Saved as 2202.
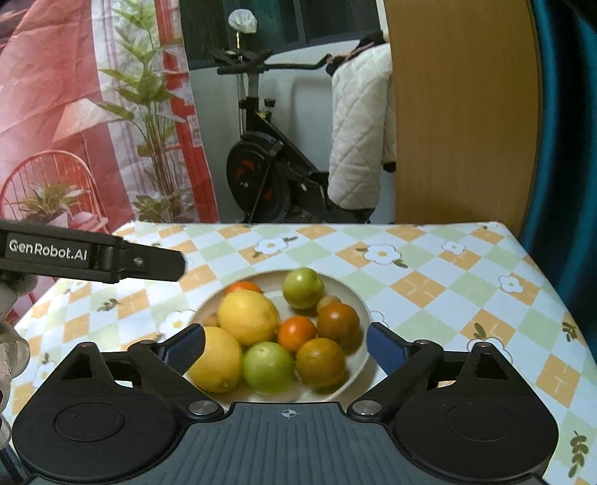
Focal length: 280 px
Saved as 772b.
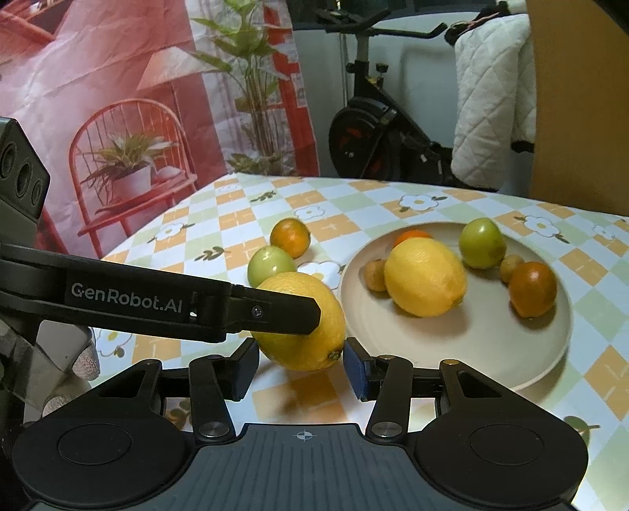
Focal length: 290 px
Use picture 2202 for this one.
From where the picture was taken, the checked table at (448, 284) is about 32.3 cm away.
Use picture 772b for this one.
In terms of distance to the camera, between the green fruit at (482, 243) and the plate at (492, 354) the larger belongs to the green fruit.
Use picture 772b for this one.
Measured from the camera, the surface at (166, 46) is 65.4 cm away.
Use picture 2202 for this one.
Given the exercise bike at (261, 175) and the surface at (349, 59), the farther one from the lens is the exercise bike at (261, 175).
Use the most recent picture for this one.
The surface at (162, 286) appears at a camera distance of 7.6 cm.
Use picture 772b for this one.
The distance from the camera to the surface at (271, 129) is 100.9 cm.
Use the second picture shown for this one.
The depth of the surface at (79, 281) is 6.3 cm.
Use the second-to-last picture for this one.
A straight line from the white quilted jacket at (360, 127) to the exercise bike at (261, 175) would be 70.4 cm long.
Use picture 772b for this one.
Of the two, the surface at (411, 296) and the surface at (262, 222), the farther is the surface at (262, 222).
